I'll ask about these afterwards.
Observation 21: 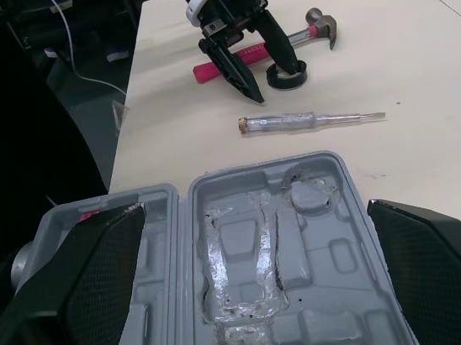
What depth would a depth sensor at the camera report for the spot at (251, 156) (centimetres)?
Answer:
The spot at (251, 156) sits about 29.4 cm away.
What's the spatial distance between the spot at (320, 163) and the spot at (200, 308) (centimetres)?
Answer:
Approximately 13.6 cm.
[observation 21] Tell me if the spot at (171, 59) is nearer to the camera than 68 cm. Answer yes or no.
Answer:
Yes
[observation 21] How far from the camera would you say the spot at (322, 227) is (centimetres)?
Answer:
It's 22.3 cm away.
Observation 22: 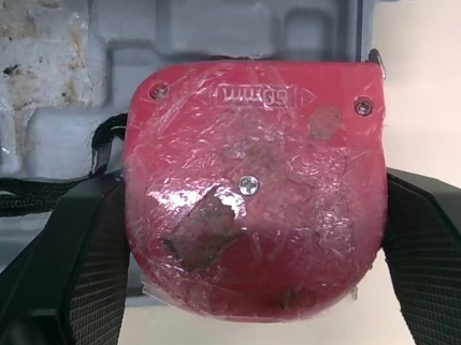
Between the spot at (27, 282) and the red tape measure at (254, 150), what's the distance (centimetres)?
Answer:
About 4.7 cm apart.
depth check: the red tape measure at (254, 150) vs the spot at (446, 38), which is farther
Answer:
The spot at (446, 38) is farther.
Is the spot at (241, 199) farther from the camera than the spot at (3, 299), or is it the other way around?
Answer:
The spot at (241, 199) is deeper.
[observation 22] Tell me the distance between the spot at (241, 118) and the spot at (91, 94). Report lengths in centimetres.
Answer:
Looks like 4.8 cm.
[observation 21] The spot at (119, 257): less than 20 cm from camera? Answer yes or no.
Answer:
Yes
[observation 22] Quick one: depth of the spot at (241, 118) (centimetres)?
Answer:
Estimated at 8.8 cm.
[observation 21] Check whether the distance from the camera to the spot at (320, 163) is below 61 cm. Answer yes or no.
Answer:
Yes
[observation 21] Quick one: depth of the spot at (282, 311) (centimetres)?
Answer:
Roughly 19.3 cm.
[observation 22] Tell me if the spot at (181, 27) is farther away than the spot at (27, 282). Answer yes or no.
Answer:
Yes
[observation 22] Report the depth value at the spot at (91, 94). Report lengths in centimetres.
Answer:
Its depth is about 11.2 cm.
